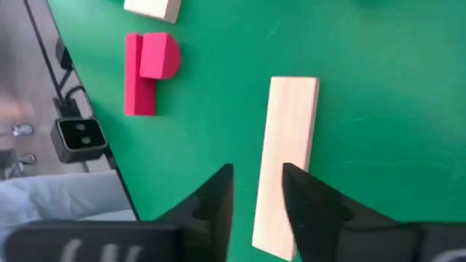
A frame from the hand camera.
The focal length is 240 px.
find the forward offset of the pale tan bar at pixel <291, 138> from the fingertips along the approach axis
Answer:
5.3 cm
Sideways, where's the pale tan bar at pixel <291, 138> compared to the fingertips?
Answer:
2.8 cm right
